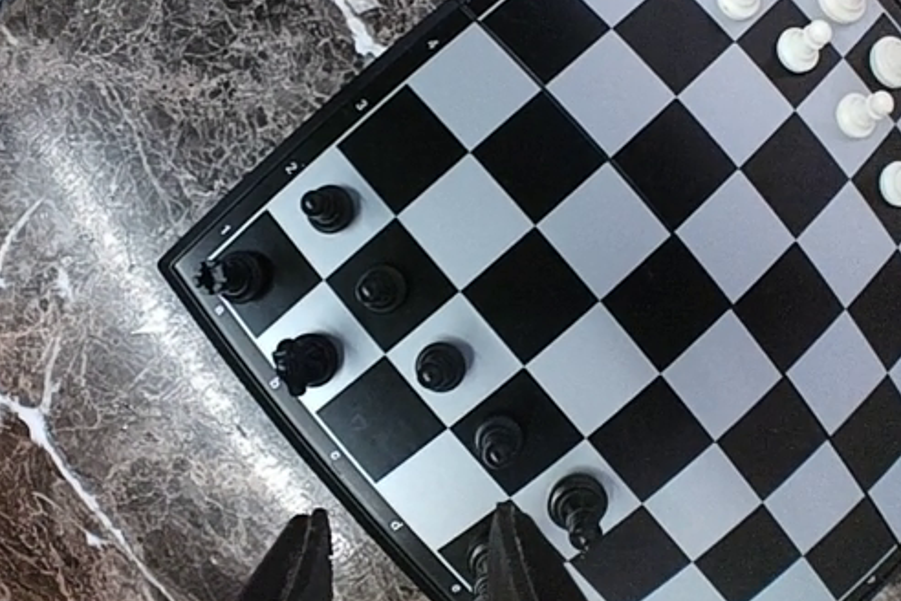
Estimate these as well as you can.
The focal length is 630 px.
The TCP must translate sideways to align with the black pawn near (577, 504), by 52 mm right.
The TCP must translate sideways to align with the board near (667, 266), by 82 mm right.
Measured along the approach axis, the fingertips are short of the board by 102 mm.
In this image, the depth of the black pawn near (577, 504) is roughly 178 mm.
